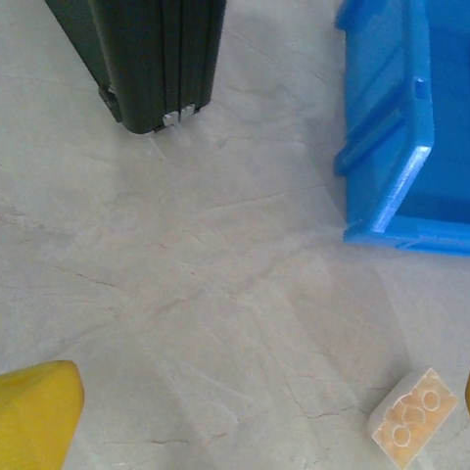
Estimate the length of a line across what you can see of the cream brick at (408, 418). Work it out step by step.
Actual size ≈ 6.3 cm
Endpoints: (381, 449), (442, 381)
Apparent size = √((442 − 381)² + (449 − 381)²) = 91 px
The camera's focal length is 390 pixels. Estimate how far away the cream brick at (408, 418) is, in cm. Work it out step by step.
Depth = focal length × actual size / apparent size = 390 × 6.3 / 91 = 27.0 cm
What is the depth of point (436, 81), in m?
0.346
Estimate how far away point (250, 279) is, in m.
0.271
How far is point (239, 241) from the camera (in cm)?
27.5
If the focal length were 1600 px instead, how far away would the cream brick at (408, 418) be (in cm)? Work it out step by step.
Depth = focal length × actual size / apparent size = 1600 × 6.3 / 91 = 110.8 cm
